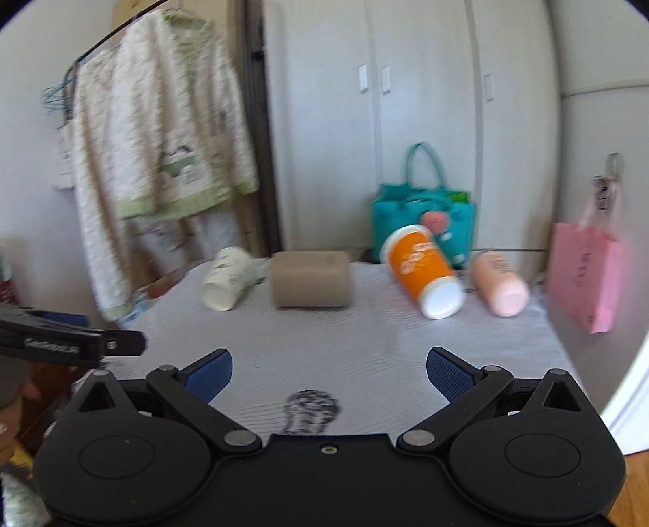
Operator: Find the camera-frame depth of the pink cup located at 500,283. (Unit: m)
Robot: It's about 0.356 m away.
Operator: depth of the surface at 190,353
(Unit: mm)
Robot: 340 mm.
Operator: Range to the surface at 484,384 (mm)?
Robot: I'd estimate 76 mm.
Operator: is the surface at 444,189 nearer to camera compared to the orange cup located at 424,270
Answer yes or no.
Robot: No
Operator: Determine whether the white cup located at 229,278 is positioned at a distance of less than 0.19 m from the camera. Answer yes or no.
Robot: No
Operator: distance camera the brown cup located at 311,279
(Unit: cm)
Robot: I'd estimate 38.2 cm.
